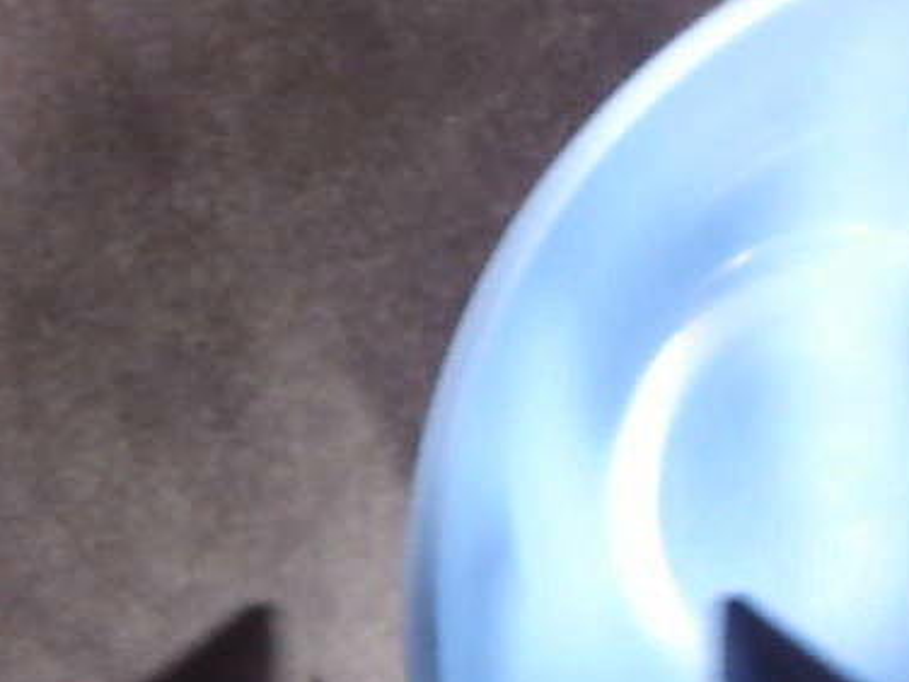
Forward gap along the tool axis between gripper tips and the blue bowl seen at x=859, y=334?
0.043 m
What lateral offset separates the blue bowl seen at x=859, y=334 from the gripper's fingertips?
Right 0.050 m
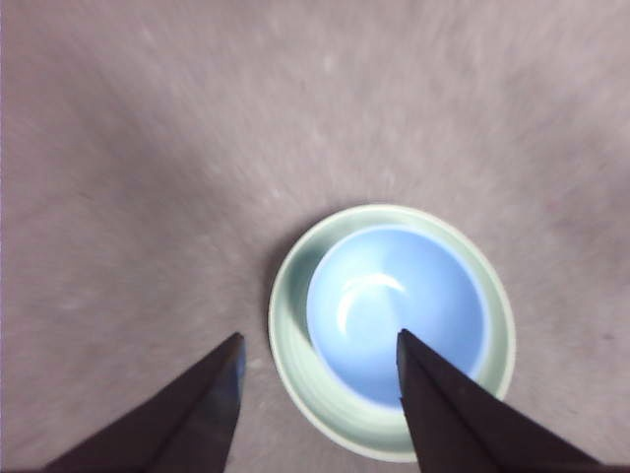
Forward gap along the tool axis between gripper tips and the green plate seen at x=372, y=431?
0.163 m
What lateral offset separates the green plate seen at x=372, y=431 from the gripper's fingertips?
Right 0.037 m
